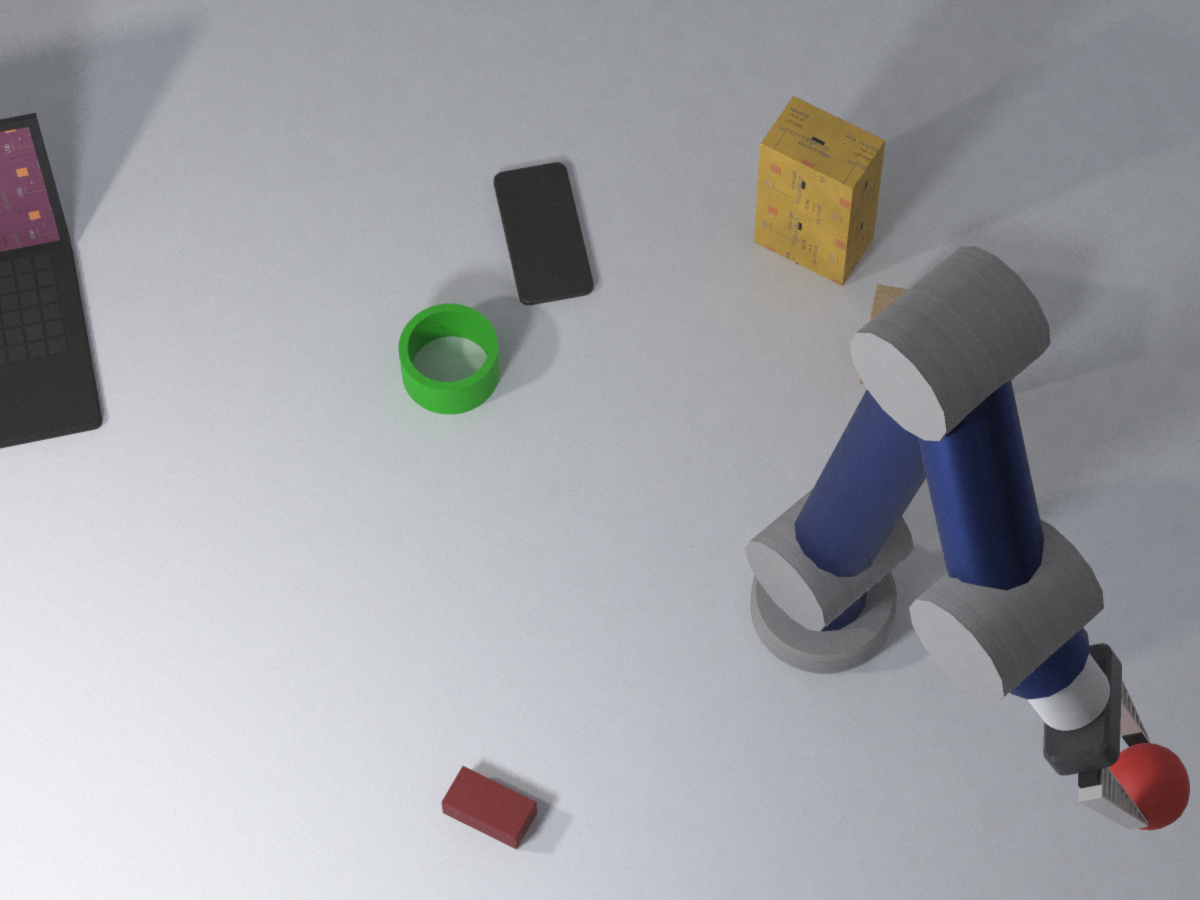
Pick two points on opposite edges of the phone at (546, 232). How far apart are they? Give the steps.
Real span ≈ 7.2 cm
Opposite edges: (506, 241), (579, 225)
Span in the image = √((579 - 506)² + (241 - 225)²) = 75 px
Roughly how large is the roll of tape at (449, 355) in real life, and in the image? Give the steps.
Real span ≈ 10.4 cm
Opposite edges: (442, 304), (457, 413)
Span in the image = √((457 - 442)² + (413 - 304)²) = 110 px
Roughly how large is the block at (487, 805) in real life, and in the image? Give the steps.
Real span ≈ 7.8 cm
Opposite edges: (450, 787), (528, 826)
Span in the image = √((528 - 450)² + (826 - 787)²) = 87 px
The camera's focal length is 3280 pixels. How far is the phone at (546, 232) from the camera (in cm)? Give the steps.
Distance = focal length · real span / span in the image = 3280 · 7.2 / 75 = 314.9 cm
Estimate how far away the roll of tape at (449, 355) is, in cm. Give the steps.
Distance = focal length · real span / span in the image = 3280 · 10.4 / 110 = 310.1 cm
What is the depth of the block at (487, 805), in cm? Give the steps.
Distance = focal length · real span / span in the image = 3280 · 7.8 / 87 = 294.1 cm
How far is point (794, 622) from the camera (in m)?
2.935
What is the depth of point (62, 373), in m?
3.087
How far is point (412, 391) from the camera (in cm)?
306.8
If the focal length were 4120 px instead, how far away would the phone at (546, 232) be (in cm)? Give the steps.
Distance = focal length · real span / span in the image = 4120 · 7.2 / 75 = 395.5 cm
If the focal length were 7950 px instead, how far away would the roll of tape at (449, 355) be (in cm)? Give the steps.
Distance = focal length · real span / span in the image = 7950 · 10.4 / 110 = 751.6 cm
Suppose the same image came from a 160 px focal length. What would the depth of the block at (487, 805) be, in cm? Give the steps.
Distance = focal length · real span / span in the image = 160 · 7.8 / 87 = 14.3 cm
